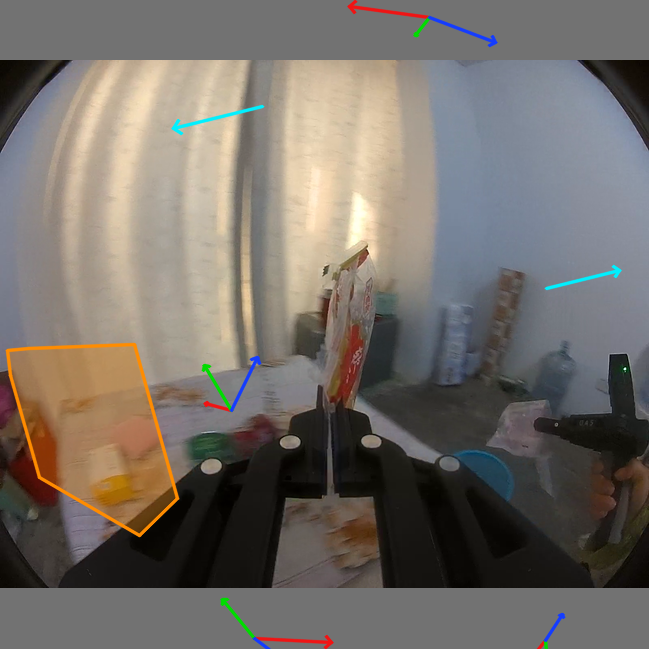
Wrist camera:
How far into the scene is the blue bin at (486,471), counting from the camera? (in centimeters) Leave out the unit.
60.5
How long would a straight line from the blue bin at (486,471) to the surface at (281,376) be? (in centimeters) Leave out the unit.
72.7
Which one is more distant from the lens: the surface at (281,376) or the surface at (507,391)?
surface at (507,391)
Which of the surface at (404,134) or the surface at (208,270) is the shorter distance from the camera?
surface at (208,270)
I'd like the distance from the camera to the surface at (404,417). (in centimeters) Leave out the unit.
116.3
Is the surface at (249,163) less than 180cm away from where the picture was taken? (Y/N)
Y
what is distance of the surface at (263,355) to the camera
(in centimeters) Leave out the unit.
121.2
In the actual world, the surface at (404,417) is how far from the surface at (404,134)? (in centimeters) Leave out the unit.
171.7
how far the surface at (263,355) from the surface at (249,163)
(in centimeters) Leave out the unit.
91.8
